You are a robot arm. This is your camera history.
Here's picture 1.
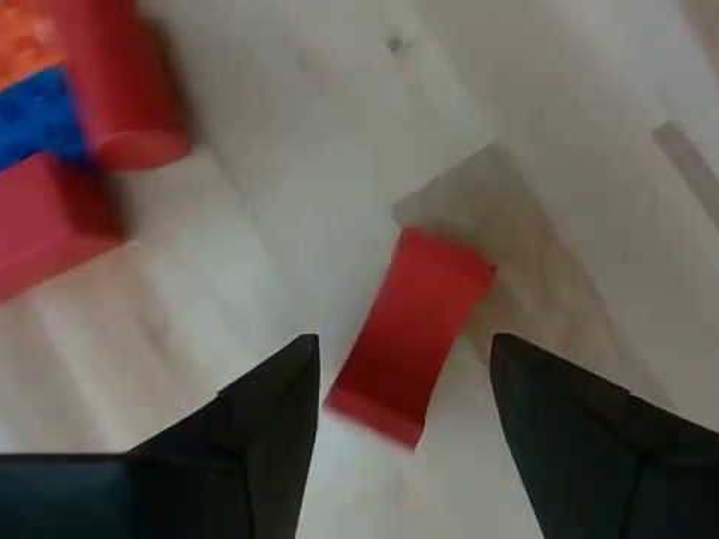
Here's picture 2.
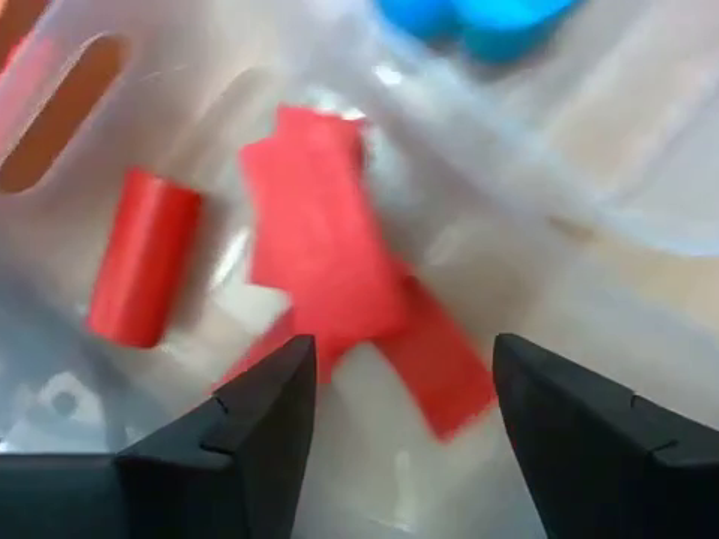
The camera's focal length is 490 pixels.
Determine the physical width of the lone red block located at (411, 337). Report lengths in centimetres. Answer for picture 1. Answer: Approximately 2.7 centimetres
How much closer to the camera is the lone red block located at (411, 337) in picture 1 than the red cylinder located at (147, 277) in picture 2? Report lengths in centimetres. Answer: 4.2 centimetres
